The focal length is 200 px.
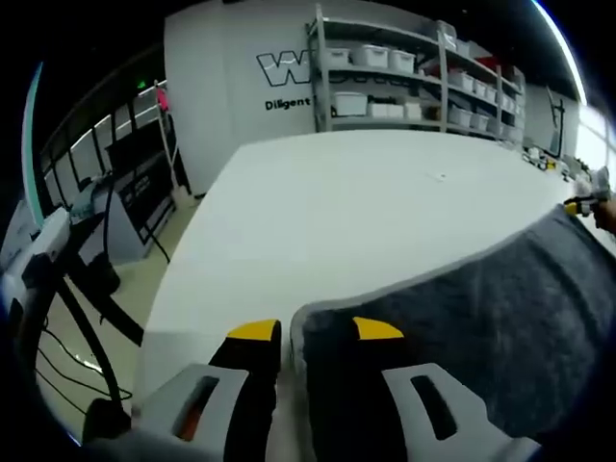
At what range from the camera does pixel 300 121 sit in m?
2.18

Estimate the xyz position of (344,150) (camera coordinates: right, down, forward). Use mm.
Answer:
(87, -219, 527)

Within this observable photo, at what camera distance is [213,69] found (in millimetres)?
1467

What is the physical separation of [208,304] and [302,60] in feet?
8.48

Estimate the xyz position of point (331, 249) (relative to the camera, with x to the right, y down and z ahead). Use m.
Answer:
(0.020, 0.019, 0.209)

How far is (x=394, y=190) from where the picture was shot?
0.31m

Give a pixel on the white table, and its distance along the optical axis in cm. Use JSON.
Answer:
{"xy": [366, 202], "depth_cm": 28.2}

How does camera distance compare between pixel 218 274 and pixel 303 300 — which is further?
pixel 218 274

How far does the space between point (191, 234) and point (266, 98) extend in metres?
2.28

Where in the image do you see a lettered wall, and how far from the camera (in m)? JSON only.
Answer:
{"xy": [279, 77], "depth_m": 1.831}

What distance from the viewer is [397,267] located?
0.18 meters

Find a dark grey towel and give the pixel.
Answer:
(481, 318)

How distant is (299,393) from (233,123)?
240.8 cm

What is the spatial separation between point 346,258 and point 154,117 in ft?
8.58

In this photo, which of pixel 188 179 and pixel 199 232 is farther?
pixel 188 179

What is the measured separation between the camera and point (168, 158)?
5.555 feet

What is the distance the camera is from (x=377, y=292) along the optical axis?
0.14 meters

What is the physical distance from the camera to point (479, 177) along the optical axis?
13.83 inches

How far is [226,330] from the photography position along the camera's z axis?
5.50 inches

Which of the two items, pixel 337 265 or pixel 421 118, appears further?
pixel 421 118
